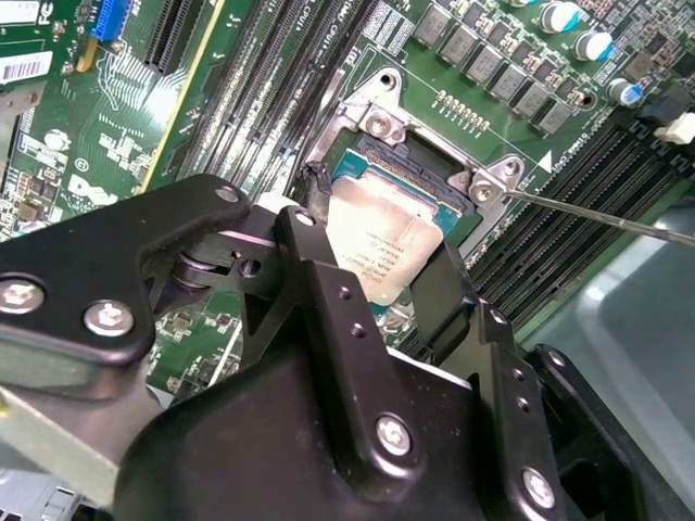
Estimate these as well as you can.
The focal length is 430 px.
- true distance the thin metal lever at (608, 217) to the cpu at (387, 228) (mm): 67
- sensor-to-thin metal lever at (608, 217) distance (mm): 118
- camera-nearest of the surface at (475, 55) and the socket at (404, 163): surface at (475, 55)
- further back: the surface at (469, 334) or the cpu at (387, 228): cpu at (387, 228)
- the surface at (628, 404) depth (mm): 148
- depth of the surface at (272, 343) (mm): 97
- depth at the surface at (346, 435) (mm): 62
